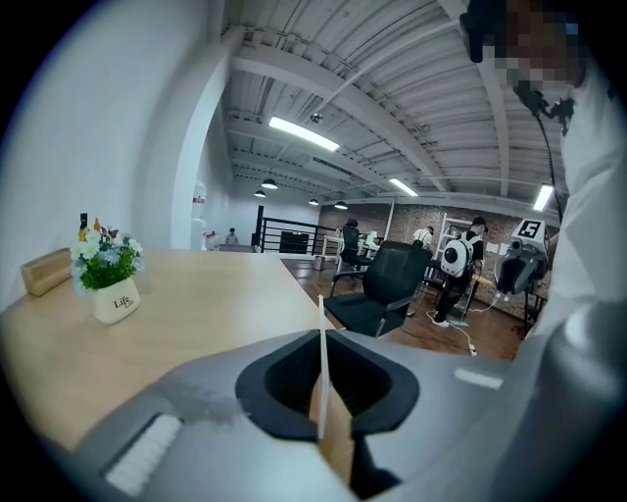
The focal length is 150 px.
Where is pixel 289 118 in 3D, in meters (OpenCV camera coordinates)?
(-0.494, -2.498, 2.145)

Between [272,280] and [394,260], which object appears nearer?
[272,280]

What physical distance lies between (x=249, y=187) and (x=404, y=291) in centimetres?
507.7

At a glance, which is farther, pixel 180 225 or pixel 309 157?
pixel 309 157

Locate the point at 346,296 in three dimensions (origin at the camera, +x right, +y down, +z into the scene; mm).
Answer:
(255, 366, 1219)

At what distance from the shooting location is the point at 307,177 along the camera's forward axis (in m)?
4.32

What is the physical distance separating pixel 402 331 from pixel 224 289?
1.80 meters

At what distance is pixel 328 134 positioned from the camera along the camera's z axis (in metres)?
2.51

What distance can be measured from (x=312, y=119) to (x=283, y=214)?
3.38 m

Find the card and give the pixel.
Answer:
(320, 343)

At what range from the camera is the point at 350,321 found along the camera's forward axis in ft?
2.96

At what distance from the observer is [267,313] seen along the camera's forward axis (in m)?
0.34

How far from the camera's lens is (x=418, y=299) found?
2317 mm

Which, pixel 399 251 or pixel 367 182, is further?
pixel 367 182

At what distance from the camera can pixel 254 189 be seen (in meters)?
4.44

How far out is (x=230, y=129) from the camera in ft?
7.05

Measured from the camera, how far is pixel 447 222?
299.2cm

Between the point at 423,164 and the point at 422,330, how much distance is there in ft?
8.95
